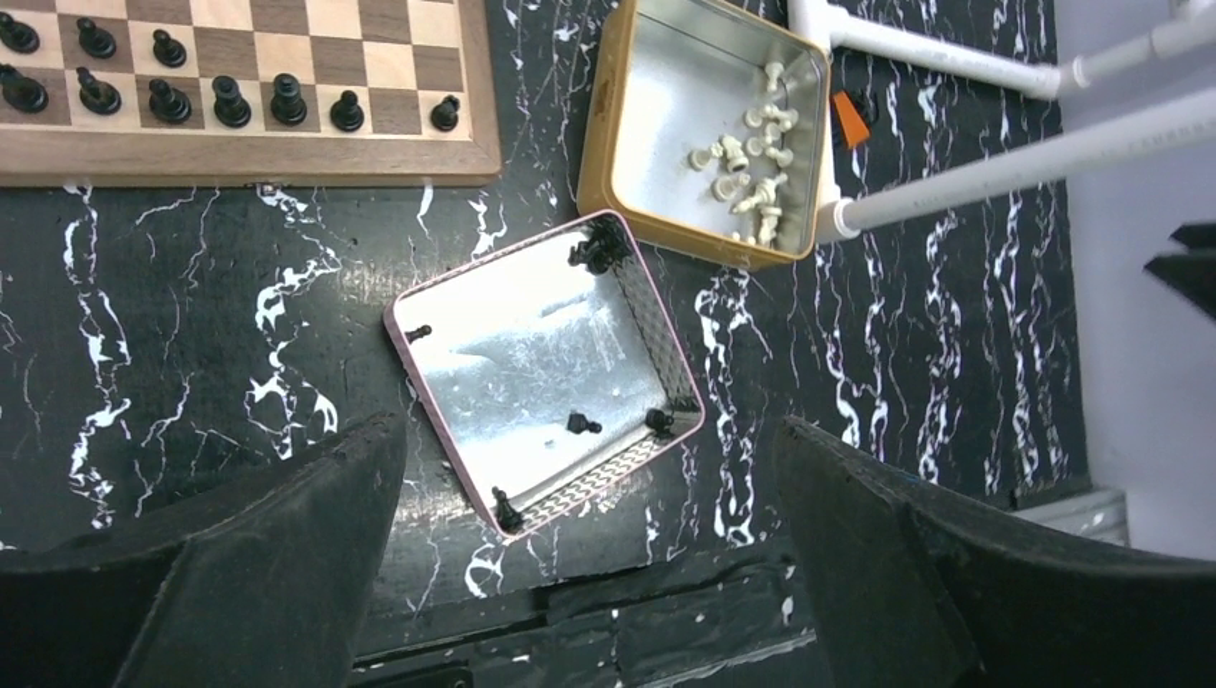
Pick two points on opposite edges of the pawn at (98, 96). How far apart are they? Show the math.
Real size ≈ 2.3 cm
Edges: (79, 83), (118, 109)
Apparent size = √((118 − 79)² + (109 − 83)²) = 47 px
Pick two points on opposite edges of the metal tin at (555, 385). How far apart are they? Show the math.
Real size ≈ 18.3 cm
Edges: (496, 252), (602, 489)
Apparent size = √((602 − 496)² + (489 − 252)²) = 260 px
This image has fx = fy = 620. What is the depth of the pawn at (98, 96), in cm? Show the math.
Depth = focal length × real size / apparent size = 620 × 2.3 / 47 = 30.3 cm
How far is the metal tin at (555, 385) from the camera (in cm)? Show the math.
Depth = focal length × real size / apparent size = 620 × 18.3 / 260 = 43.6 cm
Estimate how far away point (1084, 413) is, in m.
0.73
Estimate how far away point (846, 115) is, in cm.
58.1
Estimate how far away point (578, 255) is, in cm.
45.8
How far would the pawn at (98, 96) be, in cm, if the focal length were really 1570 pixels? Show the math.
Depth = focal length × real size / apparent size = 1570 × 2.3 / 47 = 76.8 cm
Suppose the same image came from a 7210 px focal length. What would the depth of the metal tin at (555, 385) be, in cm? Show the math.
Depth = focal length × real size / apparent size = 7210 × 18.3 / 260 = 507.5 cm
